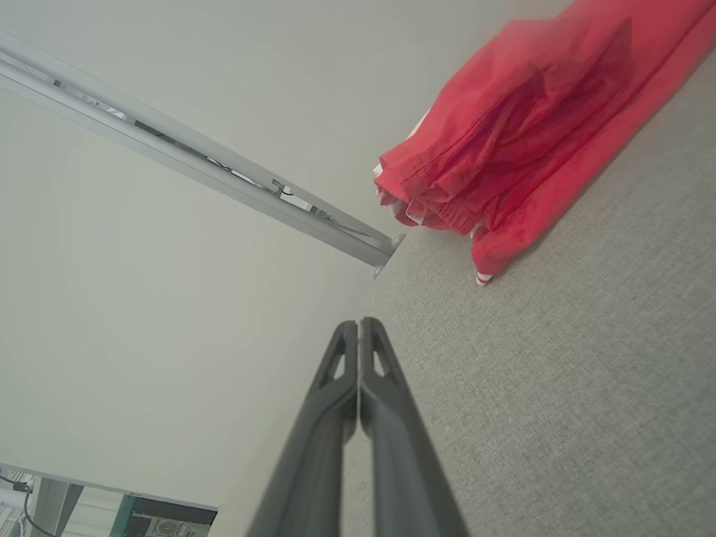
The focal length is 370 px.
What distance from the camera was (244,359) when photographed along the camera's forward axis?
2.750 ft

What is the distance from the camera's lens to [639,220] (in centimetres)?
18.2

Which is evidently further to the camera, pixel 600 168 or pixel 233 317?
pixel 233 317

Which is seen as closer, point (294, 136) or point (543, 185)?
point (543, 185)

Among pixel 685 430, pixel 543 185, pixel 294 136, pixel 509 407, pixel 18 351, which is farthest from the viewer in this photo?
pixel 18 351

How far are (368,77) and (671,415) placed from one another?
0.623 meters

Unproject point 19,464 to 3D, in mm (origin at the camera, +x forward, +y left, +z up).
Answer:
(918, 923, -530)

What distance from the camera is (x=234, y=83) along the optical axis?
0.612 m

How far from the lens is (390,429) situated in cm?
7.0

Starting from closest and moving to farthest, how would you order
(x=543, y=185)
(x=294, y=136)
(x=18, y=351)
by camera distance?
(x=543, y=185) < (x=294, y=136) < (x=18, y=351)

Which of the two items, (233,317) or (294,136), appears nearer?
(294,136)

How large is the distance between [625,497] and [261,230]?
26.53 inches

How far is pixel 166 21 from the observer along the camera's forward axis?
1.860 ft

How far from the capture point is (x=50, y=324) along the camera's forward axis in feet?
2.491

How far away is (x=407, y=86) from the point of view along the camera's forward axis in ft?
2.078

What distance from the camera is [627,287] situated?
170mm

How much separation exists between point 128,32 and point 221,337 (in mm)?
568

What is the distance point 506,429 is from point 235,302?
68.0cm

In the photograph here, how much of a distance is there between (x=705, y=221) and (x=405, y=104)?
1.831 ft

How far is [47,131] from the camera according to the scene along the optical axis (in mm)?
611

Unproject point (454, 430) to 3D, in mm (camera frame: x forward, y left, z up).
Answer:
(214, -58, -98)

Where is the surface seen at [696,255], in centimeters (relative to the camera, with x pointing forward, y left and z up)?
(15.2, -14.3, 0.6)

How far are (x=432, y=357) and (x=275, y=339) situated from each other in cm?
61.5
